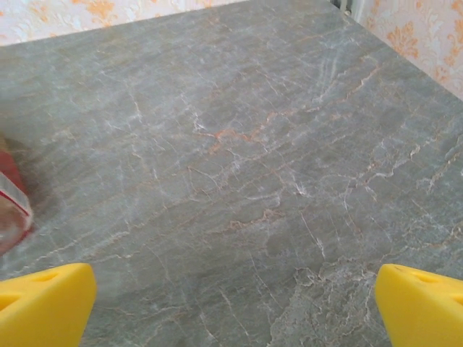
How close are the fingertips to the red-labelled bottle located at (10, 210), distance-wise? Measure in millimetres. A rough figure will do. -> 151
